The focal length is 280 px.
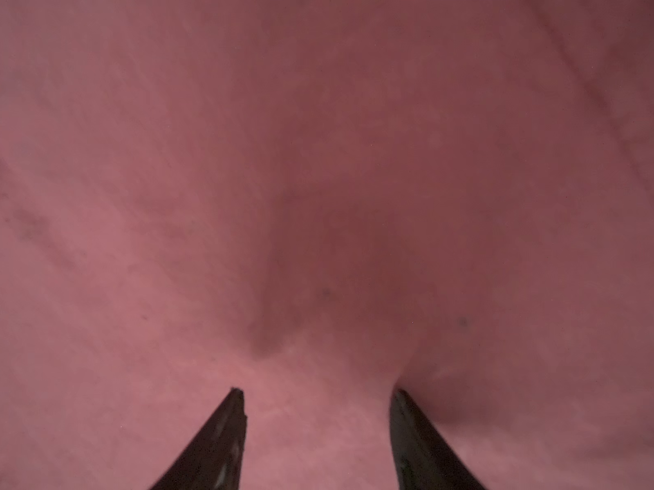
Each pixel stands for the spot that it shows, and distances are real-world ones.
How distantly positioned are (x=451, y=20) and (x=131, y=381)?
0.184 m

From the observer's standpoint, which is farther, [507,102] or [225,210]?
[225,210]

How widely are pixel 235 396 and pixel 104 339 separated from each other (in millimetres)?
94

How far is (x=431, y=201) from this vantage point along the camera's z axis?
0.080 m

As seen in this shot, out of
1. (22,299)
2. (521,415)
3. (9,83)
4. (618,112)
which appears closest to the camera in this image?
(618,112)

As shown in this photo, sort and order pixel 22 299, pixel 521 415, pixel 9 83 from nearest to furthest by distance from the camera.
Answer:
pixel 521 415 < pixel 9 83 < pixel 22 299

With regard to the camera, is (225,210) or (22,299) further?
(22,299)

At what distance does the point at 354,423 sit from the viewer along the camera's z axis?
0.338ft

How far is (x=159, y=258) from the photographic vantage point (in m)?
0.112

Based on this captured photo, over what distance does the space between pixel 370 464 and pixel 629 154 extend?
0.388 ft

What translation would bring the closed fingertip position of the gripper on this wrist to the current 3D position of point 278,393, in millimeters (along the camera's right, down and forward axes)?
(-16, 5, 16)

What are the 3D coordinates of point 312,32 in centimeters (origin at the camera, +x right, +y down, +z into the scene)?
(-0.4, -5.8, 7.9)

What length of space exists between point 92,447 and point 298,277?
17.1 centimetres

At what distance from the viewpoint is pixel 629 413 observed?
7.8 cm

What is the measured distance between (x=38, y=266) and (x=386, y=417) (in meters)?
0.178

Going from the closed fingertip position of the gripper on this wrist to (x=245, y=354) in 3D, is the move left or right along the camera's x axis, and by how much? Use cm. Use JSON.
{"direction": "left", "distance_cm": 2.9}

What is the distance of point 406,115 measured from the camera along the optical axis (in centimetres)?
7.7

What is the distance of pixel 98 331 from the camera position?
132 mm

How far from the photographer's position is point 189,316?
0.114 m

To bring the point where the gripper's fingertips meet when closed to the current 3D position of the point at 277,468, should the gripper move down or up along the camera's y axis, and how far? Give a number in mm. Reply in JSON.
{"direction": "down", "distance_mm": 41}

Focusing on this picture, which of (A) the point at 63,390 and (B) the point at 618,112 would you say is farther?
(A) the point at 63,390

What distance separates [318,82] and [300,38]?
13 millimetres

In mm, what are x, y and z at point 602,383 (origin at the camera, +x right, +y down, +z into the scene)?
(76, 36, 78)

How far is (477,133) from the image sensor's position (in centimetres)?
7.4

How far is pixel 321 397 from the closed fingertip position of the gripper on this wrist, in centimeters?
1.1

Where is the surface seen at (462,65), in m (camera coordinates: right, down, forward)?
(0.035, -0.043, 0.072)

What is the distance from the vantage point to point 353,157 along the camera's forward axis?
83 mm
